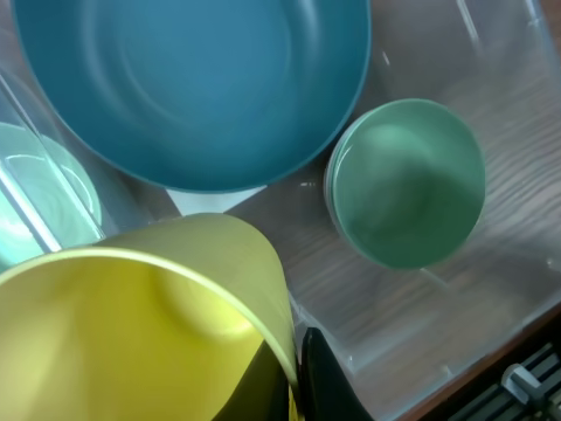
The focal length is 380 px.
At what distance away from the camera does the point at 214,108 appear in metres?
0.293

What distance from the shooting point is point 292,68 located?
0.972ft

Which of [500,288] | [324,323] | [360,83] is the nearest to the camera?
[360,83]

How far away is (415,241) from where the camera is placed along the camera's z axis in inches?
11.58

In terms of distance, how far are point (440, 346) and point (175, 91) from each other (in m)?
0.325

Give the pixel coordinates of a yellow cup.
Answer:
[111,328]

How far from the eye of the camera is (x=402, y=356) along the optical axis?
1.141 feet

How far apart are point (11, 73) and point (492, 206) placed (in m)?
0.409

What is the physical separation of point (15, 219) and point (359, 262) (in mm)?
269

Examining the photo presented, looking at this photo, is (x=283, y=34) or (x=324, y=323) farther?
(x=324, y=323)

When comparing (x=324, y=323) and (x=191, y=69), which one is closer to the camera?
(x=191, y=69)

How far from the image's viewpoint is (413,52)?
1.057 feet

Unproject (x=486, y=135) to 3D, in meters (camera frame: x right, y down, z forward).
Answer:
(0.191, -0.070, 0.341)

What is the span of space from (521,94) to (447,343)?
0.246 m

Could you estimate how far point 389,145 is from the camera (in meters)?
0.319

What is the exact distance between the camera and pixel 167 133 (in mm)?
280

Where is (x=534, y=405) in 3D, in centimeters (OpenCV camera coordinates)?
(24.9, 19.1, 35.5)

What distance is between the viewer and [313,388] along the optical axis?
0.064 metres
